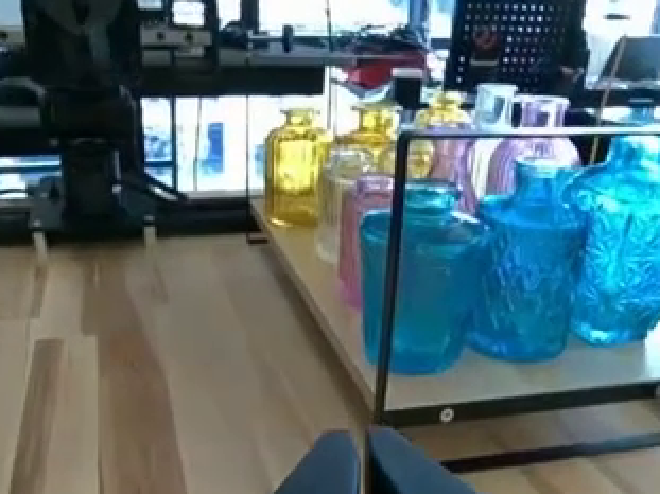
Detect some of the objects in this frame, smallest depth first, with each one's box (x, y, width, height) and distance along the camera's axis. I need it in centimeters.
blue glass vase: [359, 180, 125, 195]; 34.8 cm
blue glass vase: [467, 157, 119, 206]; 37.5 cm
pink glass vase: [337, 174, 58, 136]; 43.7 cm
yellow glass bottle: [333, 102, 66, 72]; 56.2 cm
yellow glass bottle: [265, 108, 66, 119]; 59.8 cm

